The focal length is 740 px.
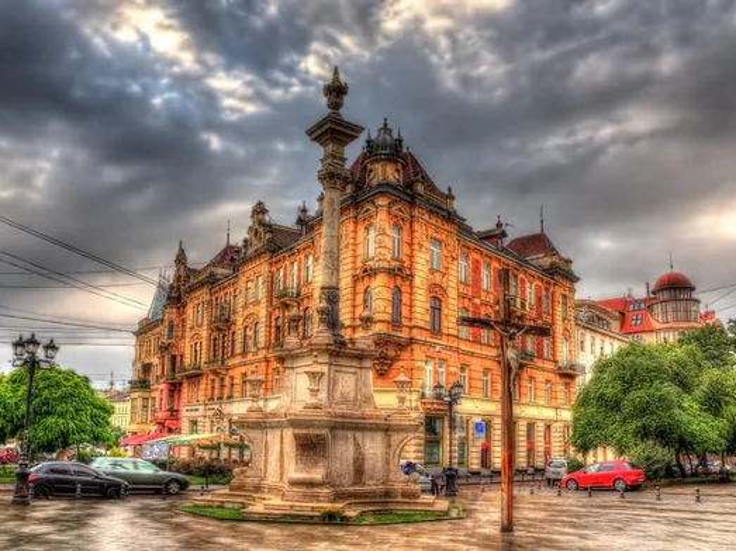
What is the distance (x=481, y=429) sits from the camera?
4680cm

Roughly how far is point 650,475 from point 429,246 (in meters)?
17.4

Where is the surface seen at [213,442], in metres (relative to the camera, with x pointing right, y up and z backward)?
(-8.91, -9.59, -42.28)

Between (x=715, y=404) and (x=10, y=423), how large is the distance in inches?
1610

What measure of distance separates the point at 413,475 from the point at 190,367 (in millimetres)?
47389

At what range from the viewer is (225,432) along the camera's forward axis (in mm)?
58958

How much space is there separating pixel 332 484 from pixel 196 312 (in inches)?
2026

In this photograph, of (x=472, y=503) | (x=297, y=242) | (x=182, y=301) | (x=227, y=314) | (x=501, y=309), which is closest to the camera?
(x=501, y=309)

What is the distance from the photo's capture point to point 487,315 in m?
49.1

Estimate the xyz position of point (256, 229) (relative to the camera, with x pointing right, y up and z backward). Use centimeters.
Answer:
(-867, 356, -5735)

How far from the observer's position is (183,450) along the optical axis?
6471cm

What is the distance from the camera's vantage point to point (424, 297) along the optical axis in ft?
142

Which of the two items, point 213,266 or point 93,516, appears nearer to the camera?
point 93,516

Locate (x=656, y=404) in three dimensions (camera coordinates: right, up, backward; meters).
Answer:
(15.44, -6.89, -39.79)

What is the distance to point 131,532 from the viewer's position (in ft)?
51.5

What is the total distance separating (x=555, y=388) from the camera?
57.2m

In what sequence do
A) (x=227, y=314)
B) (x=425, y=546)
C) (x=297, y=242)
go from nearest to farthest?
(x=425, y=546), (x=297, y=242), (x=227, y=314)

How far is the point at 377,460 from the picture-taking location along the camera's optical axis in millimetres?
20102

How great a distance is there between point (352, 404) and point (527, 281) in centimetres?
3685

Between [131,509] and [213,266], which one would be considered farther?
[213,266]

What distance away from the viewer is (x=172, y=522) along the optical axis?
57.8ft

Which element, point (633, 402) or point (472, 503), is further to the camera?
point (633, 402)

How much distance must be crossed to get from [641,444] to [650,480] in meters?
2.03
